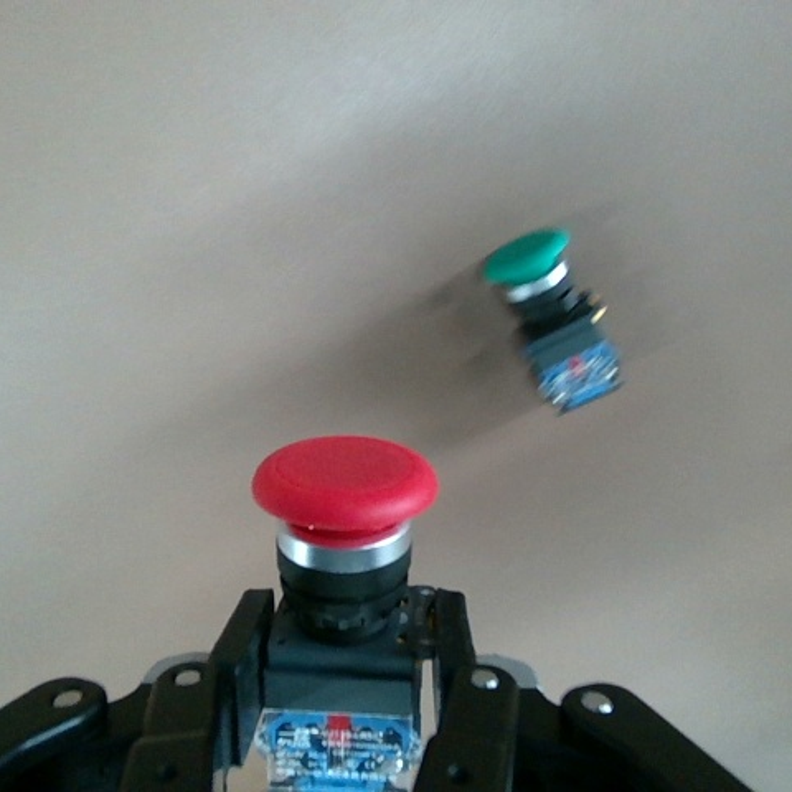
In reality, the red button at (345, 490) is 3.9 centimetres wide.
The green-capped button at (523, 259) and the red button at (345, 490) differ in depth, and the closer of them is the red button.
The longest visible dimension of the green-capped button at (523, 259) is 3.9 centimetres.
